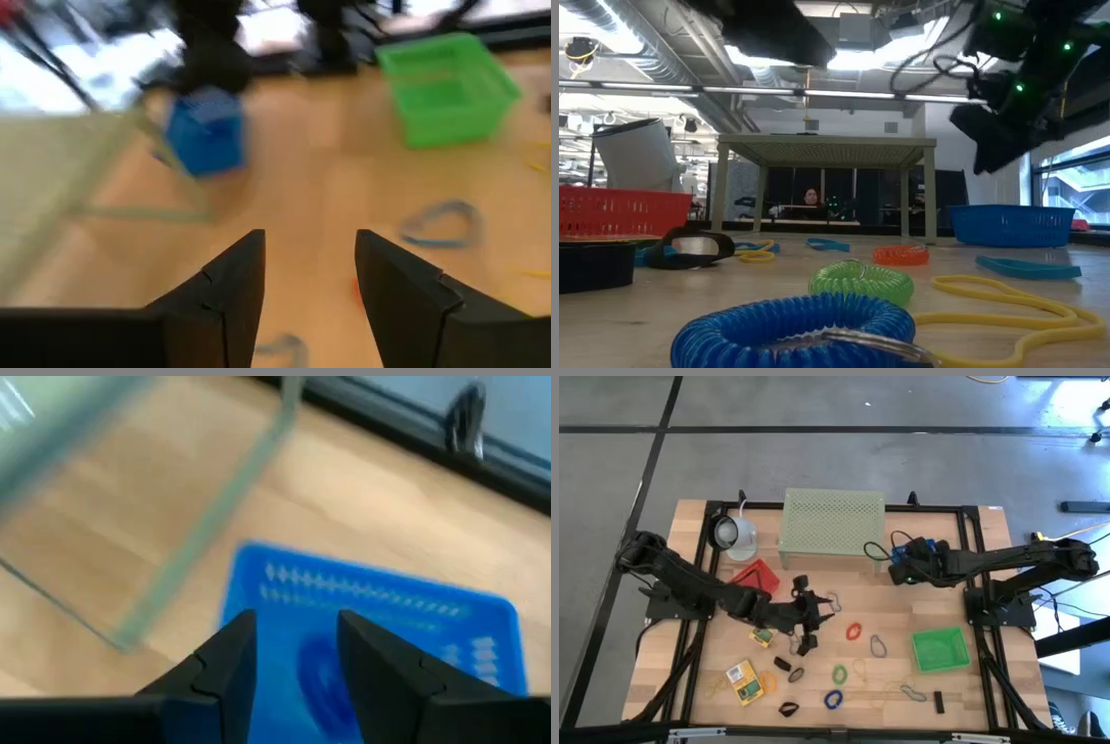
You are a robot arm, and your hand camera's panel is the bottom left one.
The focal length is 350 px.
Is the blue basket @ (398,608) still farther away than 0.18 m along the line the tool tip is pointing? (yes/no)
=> no
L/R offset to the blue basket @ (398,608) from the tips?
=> 6.8 cm to the right
